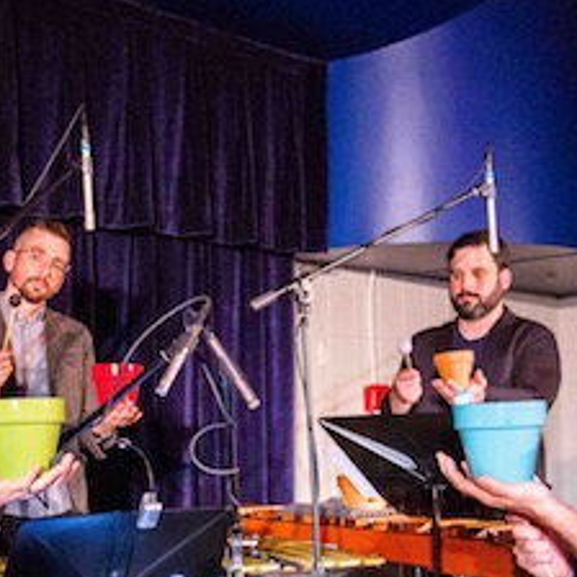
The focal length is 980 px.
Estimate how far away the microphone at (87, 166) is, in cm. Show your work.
Edge pixels: (84, 113), (90, 232)
Physical size across the line of sight: about 27.6 cm
Apparent size = sqrt((90 - 84)^2 + (232 - 113)^2) = 119 px
Depth = focal length * physical size / apparent size = 980 * 27.6 / 119 = 227.3 cm
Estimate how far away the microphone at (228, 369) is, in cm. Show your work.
Edge pixels: (204, 331), (257, 408)
Physical size across the line of sight: about 19.7 cm
Apparent size = sqrt((257 - 204)^2 + (408 - 331)^2) = 93 px
Depth = focal length * physical size / apparent size = 980 * 19.7 / 93 = 207.6 cm
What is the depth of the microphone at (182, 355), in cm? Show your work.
Edge pixels: (206, 307), (155, 393)
Physical size across the line of sight: about 19.6 cm
Apparent size = sqrt((206 - 155)^2 + (393 - 307)^2) = 100 px
Depth = focal length * physical size / apparent size = 980 * 19.6 / 100 = 192.1 cm
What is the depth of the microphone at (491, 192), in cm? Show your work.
Edge pixels: (486, 145), (494, 255)
Physical size across the line of sight: about 29.1 cm
Apparent size = sqrt((494 - 486)^2 + (255 - 145)^2) = 110 px
Depth = focal length * physical size / apparent size = 980 * 29.1 / 110 = 259.3 cm
